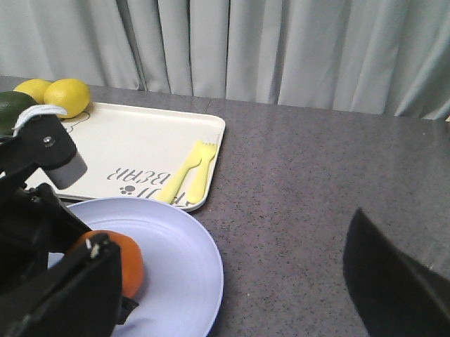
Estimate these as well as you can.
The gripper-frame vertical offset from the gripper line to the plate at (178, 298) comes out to 17 centimetres down.
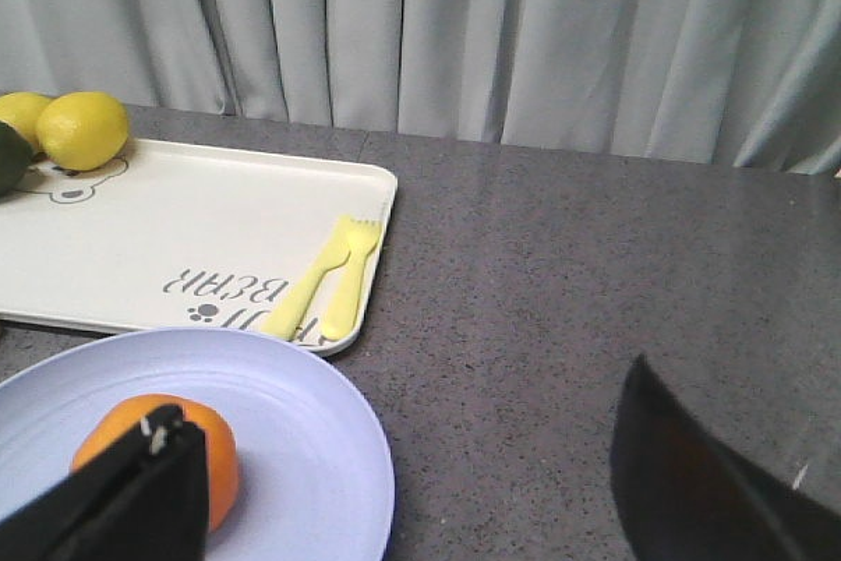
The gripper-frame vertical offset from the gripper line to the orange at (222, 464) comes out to 13 centimetres down.
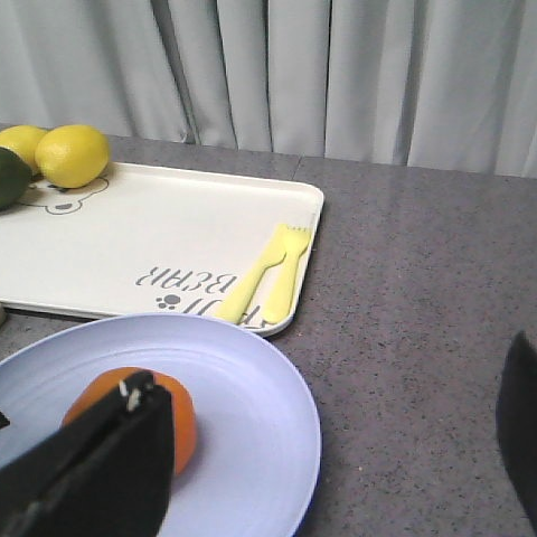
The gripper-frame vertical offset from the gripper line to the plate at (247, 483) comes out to 17 centimetres down.
